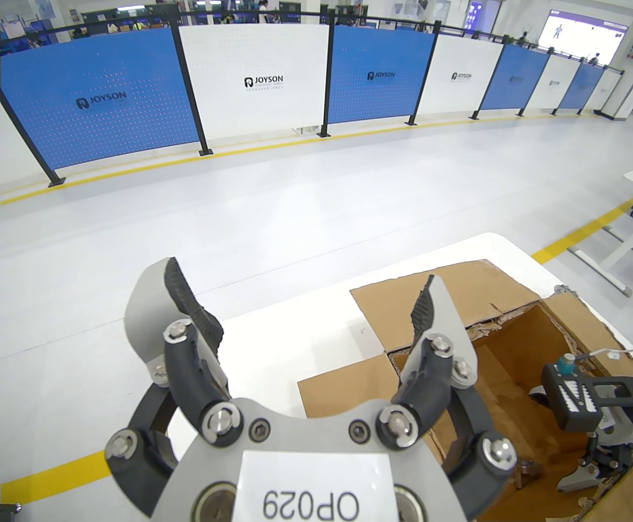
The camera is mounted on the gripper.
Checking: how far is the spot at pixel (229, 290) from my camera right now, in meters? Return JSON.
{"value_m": 1.3}

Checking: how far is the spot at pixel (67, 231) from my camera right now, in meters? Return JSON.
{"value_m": 1.6}

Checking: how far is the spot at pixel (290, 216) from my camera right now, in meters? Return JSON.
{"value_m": 1.8}

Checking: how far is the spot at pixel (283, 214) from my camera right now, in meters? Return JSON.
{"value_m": 1.8}

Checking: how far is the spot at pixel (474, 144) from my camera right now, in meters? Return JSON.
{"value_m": 2.9}

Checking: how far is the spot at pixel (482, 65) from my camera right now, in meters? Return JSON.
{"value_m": 3.1}

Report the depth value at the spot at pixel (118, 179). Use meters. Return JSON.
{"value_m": 2.1}

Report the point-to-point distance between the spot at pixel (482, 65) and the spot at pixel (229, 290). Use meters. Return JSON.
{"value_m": 4.5}

